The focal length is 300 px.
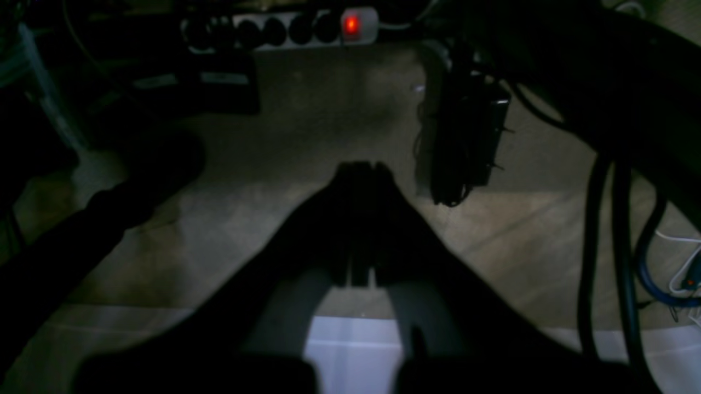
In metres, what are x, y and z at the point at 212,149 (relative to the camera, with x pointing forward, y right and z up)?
(0.730, -0.353, 0.124)

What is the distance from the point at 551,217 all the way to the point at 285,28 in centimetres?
79.3

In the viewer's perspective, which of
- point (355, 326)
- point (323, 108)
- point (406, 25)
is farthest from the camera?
point (355, 326)

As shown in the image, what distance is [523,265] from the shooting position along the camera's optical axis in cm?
91.9

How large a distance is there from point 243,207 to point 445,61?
2.047 ft

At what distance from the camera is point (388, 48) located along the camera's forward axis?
57.3cm

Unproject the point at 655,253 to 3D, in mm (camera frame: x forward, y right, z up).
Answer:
(902, 924, -164)

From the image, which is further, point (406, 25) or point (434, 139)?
point (434, 139)

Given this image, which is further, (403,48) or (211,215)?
(211,215)

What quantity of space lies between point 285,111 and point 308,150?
10.5 centimetres

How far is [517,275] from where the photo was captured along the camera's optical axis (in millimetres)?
947

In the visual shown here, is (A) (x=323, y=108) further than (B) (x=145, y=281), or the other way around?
(B) (x=145, y=281)

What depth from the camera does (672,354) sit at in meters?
1.029

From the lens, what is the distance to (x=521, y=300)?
40.28 inches

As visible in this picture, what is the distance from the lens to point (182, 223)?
0.889 metres

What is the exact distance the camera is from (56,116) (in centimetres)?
62.5

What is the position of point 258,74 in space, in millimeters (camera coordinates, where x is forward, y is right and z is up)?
(612, -201, 260)

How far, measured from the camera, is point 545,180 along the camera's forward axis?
2.418ft

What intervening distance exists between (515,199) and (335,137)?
0.493m

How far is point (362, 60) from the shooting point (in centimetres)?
58.8

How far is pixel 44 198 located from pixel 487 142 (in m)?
1.216

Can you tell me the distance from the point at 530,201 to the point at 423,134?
358mm

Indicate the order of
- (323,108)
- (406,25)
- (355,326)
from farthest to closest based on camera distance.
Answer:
1. (355,326)
2. (323,108)
3. (406,25)
